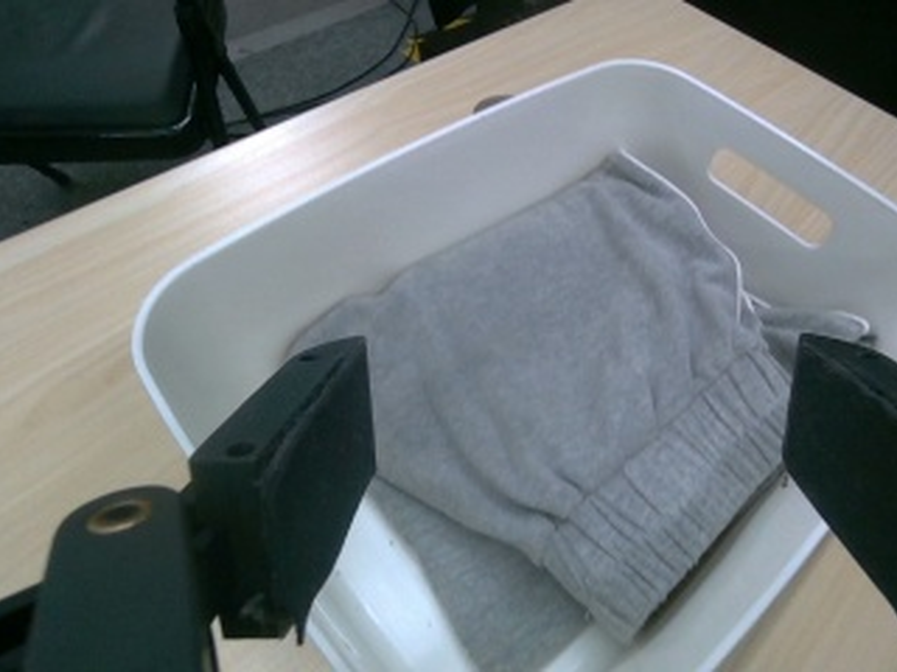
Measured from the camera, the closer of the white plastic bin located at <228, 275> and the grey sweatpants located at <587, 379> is the white plastic bin.
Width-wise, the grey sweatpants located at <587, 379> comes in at 17.5 cm.
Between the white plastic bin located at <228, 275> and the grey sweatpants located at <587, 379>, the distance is 14.8 cm.
